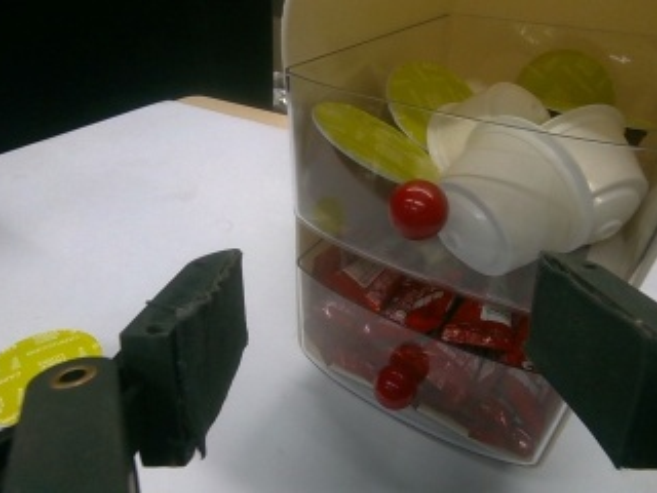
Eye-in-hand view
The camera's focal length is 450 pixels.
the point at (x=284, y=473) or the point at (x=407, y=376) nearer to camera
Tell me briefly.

That's the point at (x=407, y=376).

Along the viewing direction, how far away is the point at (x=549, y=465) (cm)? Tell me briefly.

Roughly 20.5 cm from the viewpoint.

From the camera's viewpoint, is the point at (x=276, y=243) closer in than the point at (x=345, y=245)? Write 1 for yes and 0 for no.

0

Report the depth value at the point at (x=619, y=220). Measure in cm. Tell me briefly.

Looks like 13.8 cm.

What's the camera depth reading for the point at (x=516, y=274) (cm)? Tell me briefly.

It's 13.9 cm away.

